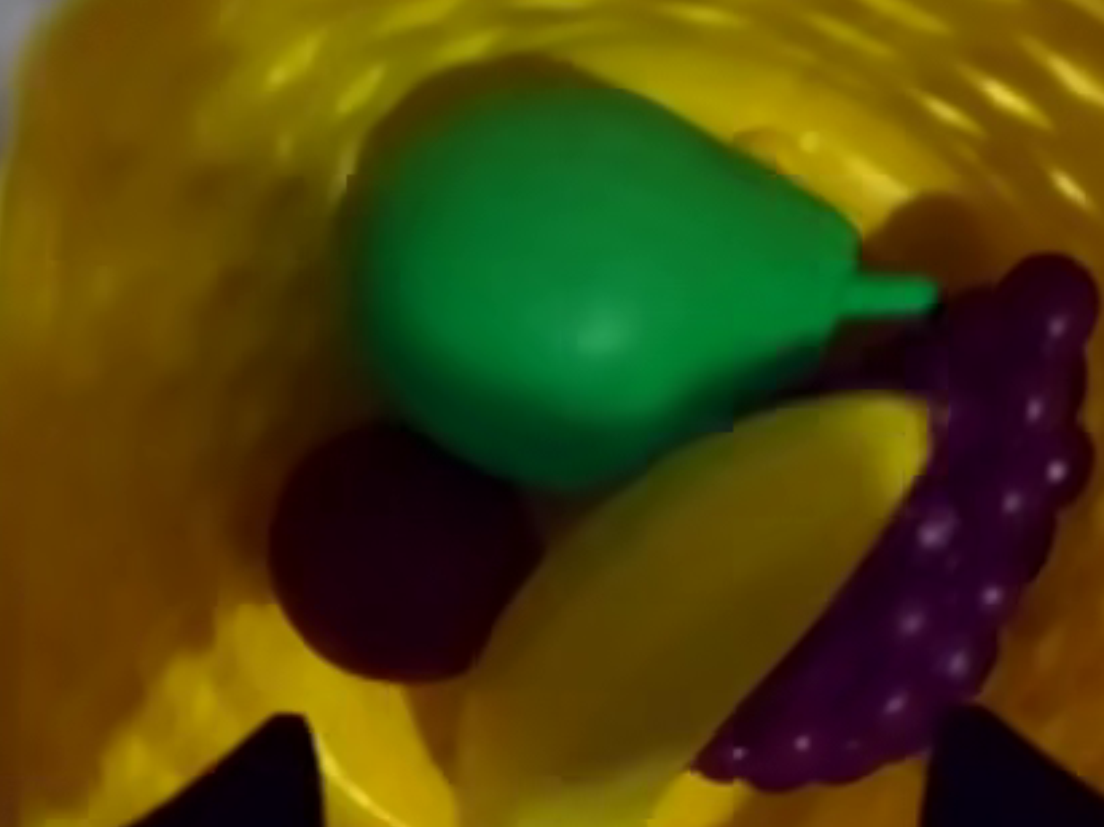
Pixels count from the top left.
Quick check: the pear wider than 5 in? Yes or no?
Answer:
No.
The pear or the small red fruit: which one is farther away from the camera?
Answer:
small red fruit
